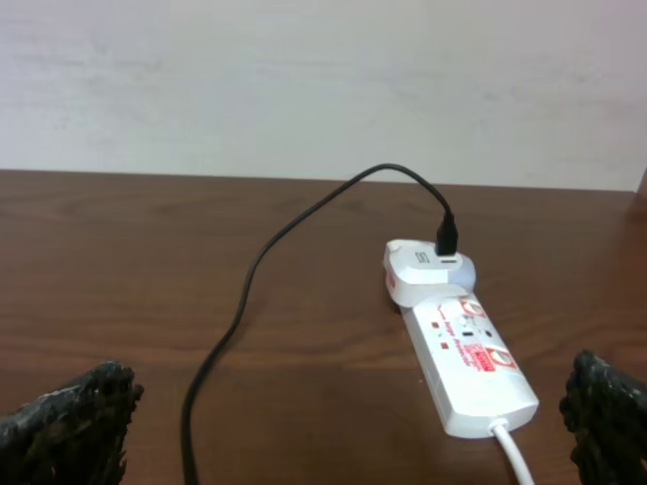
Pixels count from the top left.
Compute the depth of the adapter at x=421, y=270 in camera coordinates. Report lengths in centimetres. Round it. Approx. 34 cm.
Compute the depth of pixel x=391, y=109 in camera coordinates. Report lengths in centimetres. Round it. Approx. 59 cm.
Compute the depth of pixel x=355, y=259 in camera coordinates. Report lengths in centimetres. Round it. Approx. 45 cm.
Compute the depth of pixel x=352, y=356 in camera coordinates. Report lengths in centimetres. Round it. Approx. 33 cm.
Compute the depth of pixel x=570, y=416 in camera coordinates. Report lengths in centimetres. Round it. Approx. 9 cm.
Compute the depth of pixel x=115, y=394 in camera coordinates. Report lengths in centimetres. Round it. Approx. 9 cm.
